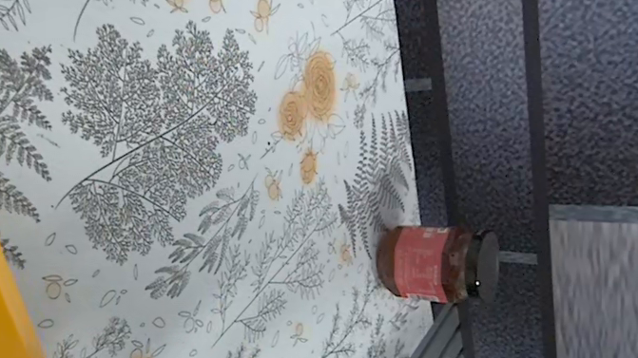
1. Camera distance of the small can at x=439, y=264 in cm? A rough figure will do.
49
